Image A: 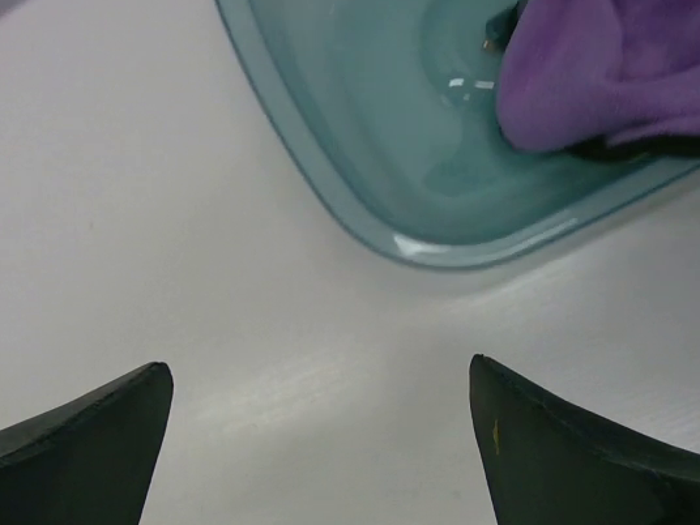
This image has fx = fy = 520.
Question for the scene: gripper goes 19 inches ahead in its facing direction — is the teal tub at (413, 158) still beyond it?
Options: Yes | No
No
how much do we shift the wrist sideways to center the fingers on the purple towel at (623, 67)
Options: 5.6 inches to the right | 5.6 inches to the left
5.6 inches to the right
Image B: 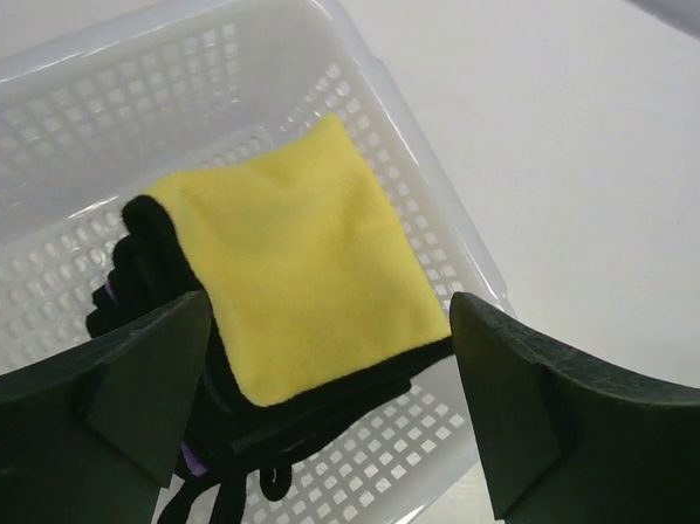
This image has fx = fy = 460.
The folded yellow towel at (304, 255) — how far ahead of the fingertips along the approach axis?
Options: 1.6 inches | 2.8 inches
2.8 inches
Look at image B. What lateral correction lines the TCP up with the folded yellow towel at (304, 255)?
0.7 inches to the left
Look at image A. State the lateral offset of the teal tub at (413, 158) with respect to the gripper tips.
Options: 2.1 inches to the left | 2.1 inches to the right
2.1 inches to the right
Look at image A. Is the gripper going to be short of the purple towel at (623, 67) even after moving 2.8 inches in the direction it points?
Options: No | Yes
Yes
